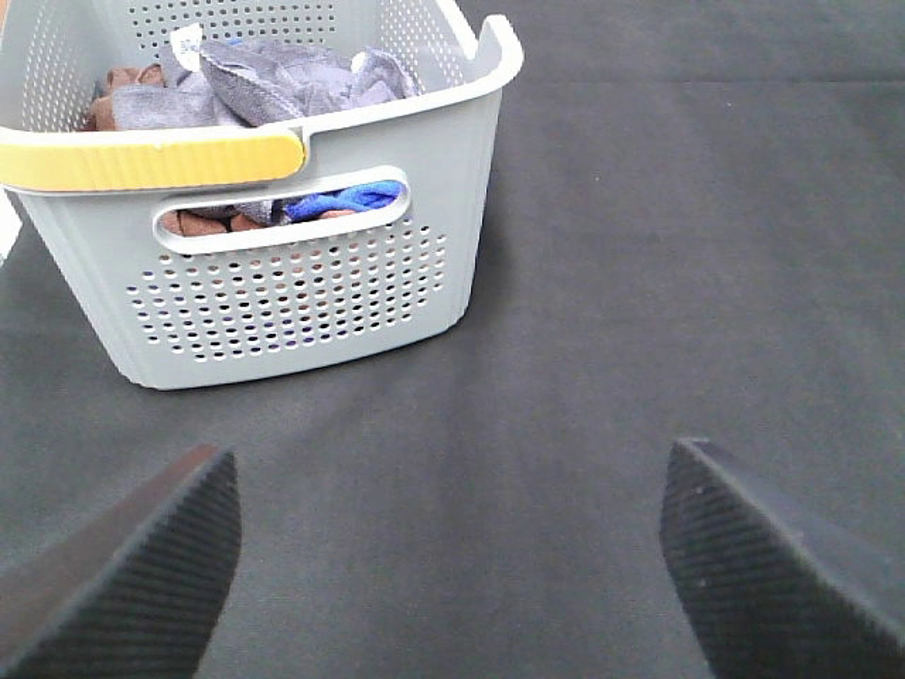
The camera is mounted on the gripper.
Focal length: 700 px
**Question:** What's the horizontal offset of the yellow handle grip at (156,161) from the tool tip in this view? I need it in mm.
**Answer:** left: 119

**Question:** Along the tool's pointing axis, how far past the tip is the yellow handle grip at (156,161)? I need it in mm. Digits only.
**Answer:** 193

